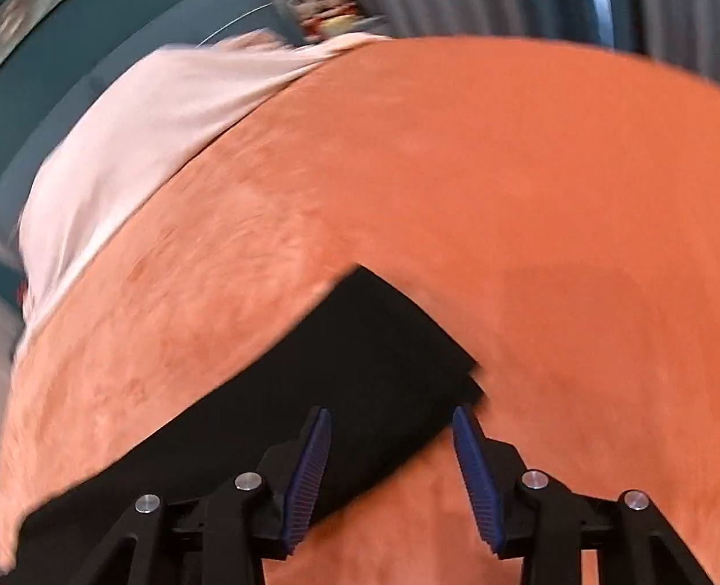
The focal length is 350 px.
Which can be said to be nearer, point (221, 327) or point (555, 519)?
point (555, 519)

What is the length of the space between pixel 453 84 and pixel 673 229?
324mm

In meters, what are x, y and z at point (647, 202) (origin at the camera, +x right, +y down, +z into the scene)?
(0.181, -0.063, 0.166)

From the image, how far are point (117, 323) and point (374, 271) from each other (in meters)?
0.407

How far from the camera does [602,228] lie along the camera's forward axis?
173 mm

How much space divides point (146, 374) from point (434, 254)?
29.4 centimetres

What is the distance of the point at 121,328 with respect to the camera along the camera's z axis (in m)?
0.404

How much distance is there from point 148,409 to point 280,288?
0.172 metres

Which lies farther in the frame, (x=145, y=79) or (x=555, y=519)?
(x=145, y=79)

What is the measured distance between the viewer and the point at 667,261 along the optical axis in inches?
5.53

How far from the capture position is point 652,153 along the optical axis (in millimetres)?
185

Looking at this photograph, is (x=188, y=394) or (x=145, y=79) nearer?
(x=188, y=394)

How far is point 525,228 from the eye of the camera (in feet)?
0.658

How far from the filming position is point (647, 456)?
0.099m

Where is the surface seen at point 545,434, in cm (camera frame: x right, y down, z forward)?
(7.9, 6.0, 12.9)

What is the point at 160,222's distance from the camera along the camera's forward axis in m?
0.572

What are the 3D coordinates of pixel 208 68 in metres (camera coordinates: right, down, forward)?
(-0.424, -0.618, 0.768)

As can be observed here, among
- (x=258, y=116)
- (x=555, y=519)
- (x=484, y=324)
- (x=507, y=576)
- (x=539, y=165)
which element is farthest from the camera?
(x=258, y=116)

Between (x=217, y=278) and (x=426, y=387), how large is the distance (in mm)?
251

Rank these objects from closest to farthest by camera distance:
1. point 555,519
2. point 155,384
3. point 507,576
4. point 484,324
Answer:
point 555,519 < point 507,576 < point 484,324 < point 155,384

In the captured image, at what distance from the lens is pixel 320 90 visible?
60.9cm

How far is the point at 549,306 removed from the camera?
0.163m

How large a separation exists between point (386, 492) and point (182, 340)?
0.801ft
